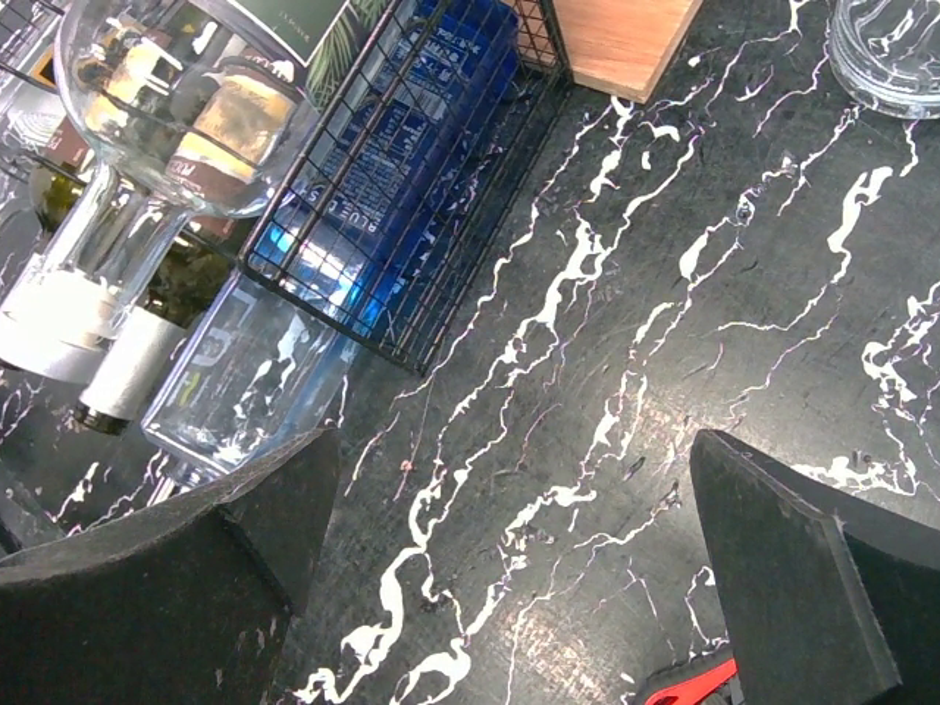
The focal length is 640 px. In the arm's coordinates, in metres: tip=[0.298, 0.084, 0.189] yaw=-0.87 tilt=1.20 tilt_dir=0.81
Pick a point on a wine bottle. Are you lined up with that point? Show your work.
Wine bottle: pixel (16, 110)
Going straight down, the gripper lands at: (606, 505)
Gap right in the picture ≈ -0.344 m
Gap up in the picture ≈ 0.242 m
Picture right, in the arm's axes = (cos(yaw), sin(yaw)) = (cos(-0.87), sin(-0.87)) = (0.645, -0.764)
Picture up, in the arm's axes = (-sin(yaw), cos(yaw)) = (0.764, 0.645)
Move = gap right · picture right + gap up · picture up = -0.344 · (0.645, -0.764) + 0.242 · (0.764, 0.645) = (-0.037, 0.419) m
New position = tip + move = (0.298, 0.084) + (-0.037, 0.419) = (0.261, 0.503) m
Distance to move = √((-0.037)² + 0.419²) = 0.421 m
Lined up (within 0.02 m)? 0.421 ≥ 0.02, so no
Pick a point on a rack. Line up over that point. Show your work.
Rack: pixel (414, 253)
Going straight down, the gripper lands at: (606, 505)
Gap right in the picture ≈ -0.099 m
Gap up in the picture ≈ 0.141 m
Picture right, in the arm's axes = (cos(yaw), sin(yaw)) = (cos(-0.87), sin(-0.87)) = (0.645, -0.764)
Picture up, in the arm's axes = (-sin(yaw), cos(yaw)) = (0.764, 0.645)
Move = gap right · picture right + gap up · picture up = -0.099 · (0.645, -0.764) + 0.141 · (0.764, 0.645) = (0.044, 0.167) m
New position = tip + move = (0.298, 0.084) + (0.044, 0.167) = (0.342, 0.251) m
Distance to move = √(0.044² + 0.167²) = 0.173 m
Already lined up (within 0.02 m)? 0.173 ≥ 0.02, so no
